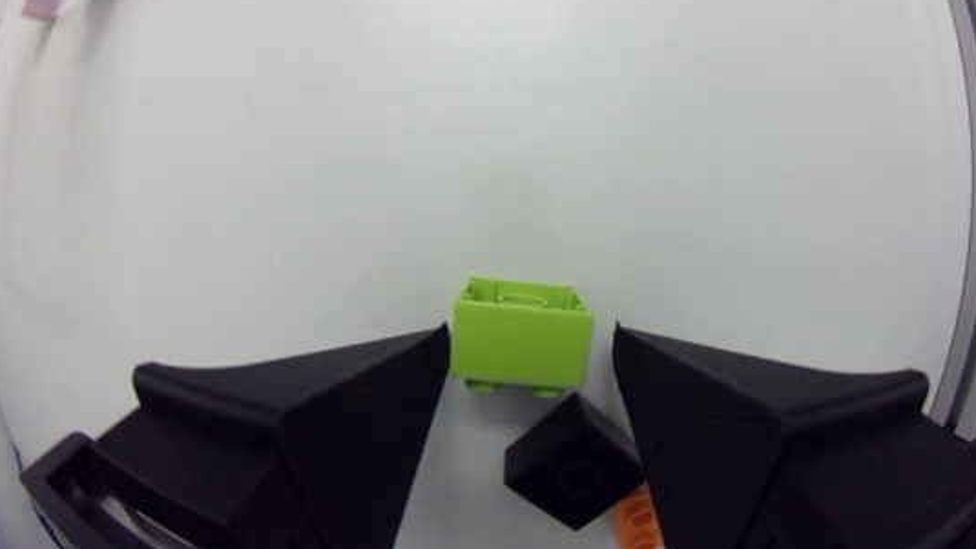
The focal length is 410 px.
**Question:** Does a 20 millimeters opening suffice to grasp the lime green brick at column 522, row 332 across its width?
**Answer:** nope

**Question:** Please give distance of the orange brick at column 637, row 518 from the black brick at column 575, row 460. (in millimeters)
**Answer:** 41 millimeters

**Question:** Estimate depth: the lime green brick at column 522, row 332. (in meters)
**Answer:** 0.092 meters

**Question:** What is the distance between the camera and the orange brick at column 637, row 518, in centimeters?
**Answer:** 11.0 centimeters

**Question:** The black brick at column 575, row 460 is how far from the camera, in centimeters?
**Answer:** 10.2 centimeters

